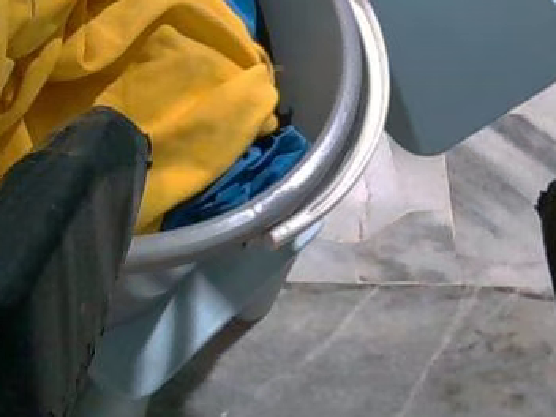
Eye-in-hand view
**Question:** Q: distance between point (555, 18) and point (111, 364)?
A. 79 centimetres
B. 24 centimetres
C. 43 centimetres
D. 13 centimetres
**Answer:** C

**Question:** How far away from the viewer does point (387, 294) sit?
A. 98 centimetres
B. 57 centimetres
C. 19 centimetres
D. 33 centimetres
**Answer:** A

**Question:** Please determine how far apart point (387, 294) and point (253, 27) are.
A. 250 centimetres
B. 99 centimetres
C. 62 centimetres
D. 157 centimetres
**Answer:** C

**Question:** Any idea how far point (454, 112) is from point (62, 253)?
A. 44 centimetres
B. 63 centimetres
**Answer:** A

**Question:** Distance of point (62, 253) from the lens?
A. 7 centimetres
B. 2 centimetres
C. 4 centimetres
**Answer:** A

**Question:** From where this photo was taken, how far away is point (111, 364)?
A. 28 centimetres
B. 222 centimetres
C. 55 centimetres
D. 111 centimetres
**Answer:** C

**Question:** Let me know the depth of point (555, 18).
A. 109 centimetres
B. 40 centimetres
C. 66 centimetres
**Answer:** B

